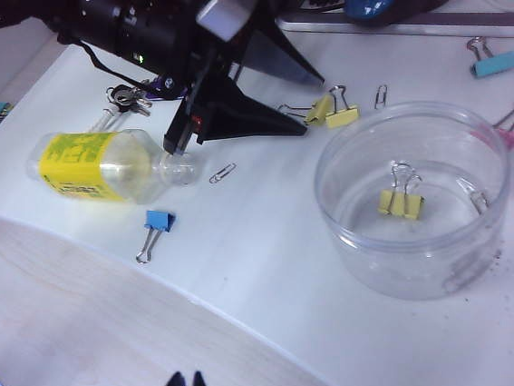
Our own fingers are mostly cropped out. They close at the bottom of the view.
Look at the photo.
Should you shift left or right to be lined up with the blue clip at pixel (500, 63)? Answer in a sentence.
The lateral correction needed for the blue clip at pixel (500, 63) is to the right.
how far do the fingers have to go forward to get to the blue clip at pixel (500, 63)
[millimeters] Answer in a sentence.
Along where the gripper points, the separation between its tips and the blue clip at pixel (500, 63) is 258 mm.
